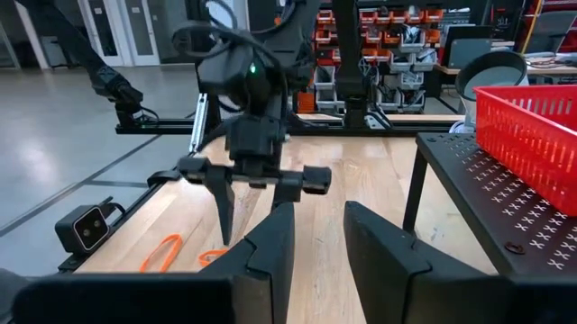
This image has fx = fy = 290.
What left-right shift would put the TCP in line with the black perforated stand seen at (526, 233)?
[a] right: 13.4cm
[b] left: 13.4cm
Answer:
a
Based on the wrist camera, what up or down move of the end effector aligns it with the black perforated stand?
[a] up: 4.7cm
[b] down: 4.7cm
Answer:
b
